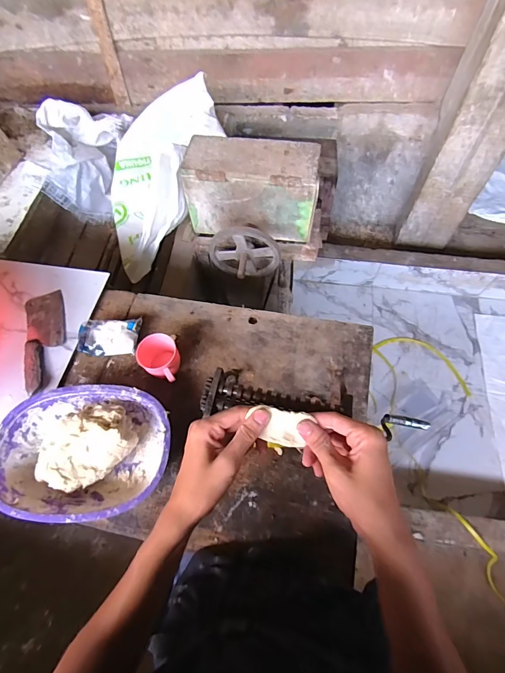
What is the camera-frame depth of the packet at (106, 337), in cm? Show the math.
Edges: (77, 339), (138, 336)
Real size across the view ≈ 12.7 cm
Size in pixels = sqrt((138 - 77)^2 + (339 - 336)^2) = 61 px
Focal length ≈ 360 px
Depth = focal length * real size / size in pixels = 360 * 12.7 / 61 = 75.0 cm
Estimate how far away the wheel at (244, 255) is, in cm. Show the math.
Edges: (208, 253), (280, 253)
Real size across the view ≈ 20.2 cm
Size in pixels = 280 - 208 = 72 px
Depth = focal length * real size / size in pixels = 360 * 20.2 / 72 = 101.0 cm
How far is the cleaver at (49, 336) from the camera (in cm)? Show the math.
Edges: (41, 295), (39, 391)
Real size across the view ≈ 20.3 cm
Size in pixels = sqrt((41 - 39)^2 + (391 - 295)^2) = 96 px
Depth = focal length * real size / size in pixels = 360 * 20.3 / 96 = 76.1 cm
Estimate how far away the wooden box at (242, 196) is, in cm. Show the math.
Edges: (182, 186), (319, 186)
Real size across the view ≈ 38.4 cm
Size in pixels = 319 - 182 = 137 px
Depth = focal length * real size / size in pixels = 360 * 38.4 / 137 = 100.9 cm
